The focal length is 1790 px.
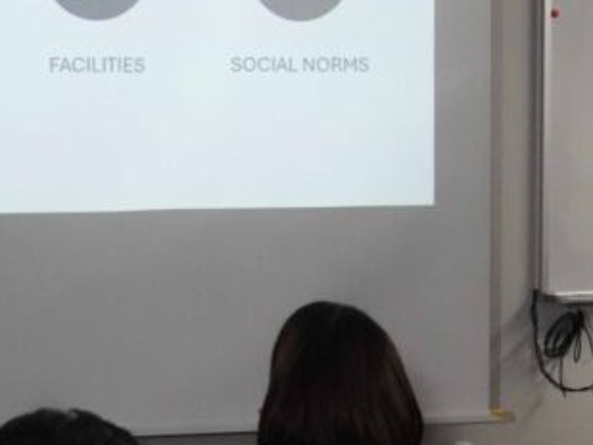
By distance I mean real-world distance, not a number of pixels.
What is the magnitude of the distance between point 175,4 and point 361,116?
0.56 meters

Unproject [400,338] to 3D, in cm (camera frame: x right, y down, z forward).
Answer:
(27, 30, 469)

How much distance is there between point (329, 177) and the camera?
4.59 metres

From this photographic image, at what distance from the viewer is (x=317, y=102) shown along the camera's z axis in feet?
15.0

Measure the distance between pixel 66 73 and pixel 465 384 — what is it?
4.40 feet

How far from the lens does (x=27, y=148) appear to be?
4.39m

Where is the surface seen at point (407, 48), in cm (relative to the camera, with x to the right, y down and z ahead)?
(29, -45, 463)

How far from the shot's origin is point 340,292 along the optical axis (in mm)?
4623

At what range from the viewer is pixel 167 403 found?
14.9 ft

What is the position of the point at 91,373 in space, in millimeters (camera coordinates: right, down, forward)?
(-516, 378, 4480)

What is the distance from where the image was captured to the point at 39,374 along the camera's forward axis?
4.44 meters

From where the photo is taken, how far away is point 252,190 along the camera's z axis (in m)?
4.55

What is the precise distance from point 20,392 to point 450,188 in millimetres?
1229

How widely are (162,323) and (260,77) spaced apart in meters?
0.67

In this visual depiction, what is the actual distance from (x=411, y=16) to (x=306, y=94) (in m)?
0.35

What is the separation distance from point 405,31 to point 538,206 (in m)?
0.63

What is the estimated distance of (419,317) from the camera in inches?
185

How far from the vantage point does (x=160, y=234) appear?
4.50m
